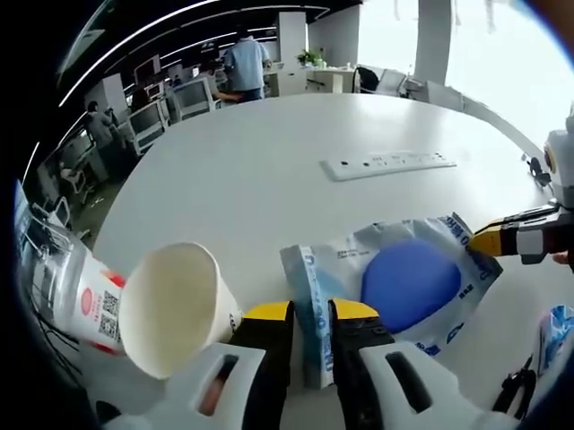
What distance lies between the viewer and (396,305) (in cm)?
12.6

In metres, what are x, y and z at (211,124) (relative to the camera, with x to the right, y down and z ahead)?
(-0.282, -0.291, 0.468)

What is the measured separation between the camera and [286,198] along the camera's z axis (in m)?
0.227

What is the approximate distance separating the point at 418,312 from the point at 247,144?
1.219 feet

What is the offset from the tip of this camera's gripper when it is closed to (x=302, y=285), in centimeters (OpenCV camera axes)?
(0.1, -0.6, 0.2)

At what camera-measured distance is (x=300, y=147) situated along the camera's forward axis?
0.315 m

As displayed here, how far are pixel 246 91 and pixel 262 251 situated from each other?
2.388 metres

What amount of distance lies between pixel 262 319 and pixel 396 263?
0.121 m

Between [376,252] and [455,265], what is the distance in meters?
0.090

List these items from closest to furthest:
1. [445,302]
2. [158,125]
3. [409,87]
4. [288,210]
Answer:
1. [445,302]
2. [288,210]
3. [158,125]
4. [409,87]

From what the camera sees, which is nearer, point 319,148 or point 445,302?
point 445,302

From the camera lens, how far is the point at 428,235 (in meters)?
0.169

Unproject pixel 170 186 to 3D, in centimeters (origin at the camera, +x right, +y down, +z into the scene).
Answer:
(-22.8, -5.8, 26.2)

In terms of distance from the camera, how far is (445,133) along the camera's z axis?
42.0cm

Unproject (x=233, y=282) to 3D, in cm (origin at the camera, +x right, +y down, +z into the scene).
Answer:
(-6.4, 5.6, 15.7)

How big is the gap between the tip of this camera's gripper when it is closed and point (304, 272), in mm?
15

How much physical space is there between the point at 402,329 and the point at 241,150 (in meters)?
0.352

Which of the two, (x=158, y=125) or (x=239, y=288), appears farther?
(x=158, y=125)

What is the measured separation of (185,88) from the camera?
132.6 centimetres

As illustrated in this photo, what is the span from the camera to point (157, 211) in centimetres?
22.3

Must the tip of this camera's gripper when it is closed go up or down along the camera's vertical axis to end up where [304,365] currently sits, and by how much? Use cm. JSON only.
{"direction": "down", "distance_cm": 5.8}

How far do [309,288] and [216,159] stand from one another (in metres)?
0.291

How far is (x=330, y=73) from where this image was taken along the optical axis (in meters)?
2.994

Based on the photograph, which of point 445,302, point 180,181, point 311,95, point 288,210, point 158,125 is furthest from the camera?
point 158,125

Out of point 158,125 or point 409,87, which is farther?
point 409,87

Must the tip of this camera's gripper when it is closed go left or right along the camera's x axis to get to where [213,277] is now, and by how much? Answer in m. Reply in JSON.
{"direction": "left", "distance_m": 0.039}

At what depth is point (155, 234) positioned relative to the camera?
0.195m
